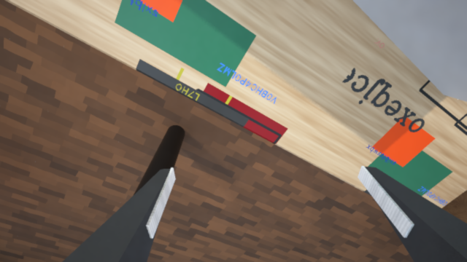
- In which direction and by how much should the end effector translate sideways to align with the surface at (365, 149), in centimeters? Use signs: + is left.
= -11.1
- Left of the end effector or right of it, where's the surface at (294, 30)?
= right
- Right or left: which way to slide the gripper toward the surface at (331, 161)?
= right
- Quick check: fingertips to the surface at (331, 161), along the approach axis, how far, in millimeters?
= 87
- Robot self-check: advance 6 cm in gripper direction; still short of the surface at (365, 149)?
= Yes
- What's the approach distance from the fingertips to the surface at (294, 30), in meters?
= 0.087
